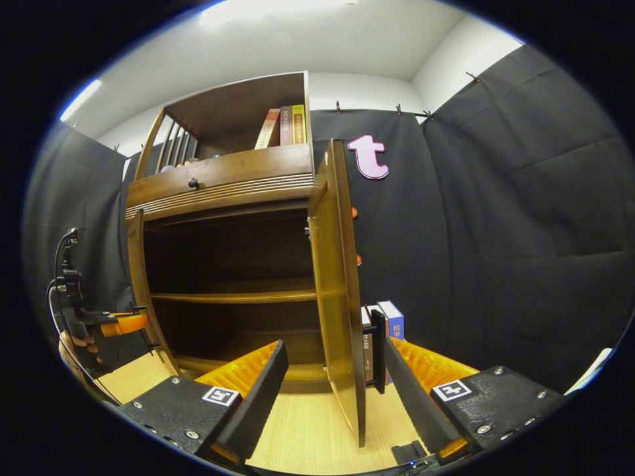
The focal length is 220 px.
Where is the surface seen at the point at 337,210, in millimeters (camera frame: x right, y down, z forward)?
(16, -26, 171)

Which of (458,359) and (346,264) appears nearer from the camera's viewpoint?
(346,264)

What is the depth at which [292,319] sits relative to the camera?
845 mm

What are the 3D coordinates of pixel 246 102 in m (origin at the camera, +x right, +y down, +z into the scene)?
(-0.296, -0.626, 0.656)

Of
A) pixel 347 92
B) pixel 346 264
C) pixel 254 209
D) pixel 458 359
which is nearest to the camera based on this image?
pixel 346 264

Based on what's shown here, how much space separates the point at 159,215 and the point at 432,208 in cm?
112.7

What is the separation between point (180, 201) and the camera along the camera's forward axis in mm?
437

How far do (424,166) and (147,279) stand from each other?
1350mm

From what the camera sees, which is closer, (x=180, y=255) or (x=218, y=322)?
(x=180, y=255)

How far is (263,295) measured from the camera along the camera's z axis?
479 millimetres

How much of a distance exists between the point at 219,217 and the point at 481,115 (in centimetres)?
113.1

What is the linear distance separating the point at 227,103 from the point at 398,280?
1.19m

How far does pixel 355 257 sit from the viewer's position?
16.7 centimetres

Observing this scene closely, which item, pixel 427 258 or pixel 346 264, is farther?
pixel 427 258

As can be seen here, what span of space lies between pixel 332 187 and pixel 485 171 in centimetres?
90.5

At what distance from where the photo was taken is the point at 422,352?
0.10m

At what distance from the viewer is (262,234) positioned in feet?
2.73

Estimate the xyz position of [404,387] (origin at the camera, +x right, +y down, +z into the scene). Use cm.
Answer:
(4.6, 9.2, 8.0)

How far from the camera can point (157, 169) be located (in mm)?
574

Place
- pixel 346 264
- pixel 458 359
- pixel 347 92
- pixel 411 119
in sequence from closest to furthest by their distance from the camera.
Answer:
pixel 346 264, pixel 458 359, pixel 411 119, pixel 347 92

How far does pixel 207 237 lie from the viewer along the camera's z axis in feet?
2.75

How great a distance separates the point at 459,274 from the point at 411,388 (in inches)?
40.94

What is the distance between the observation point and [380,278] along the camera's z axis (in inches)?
37.54
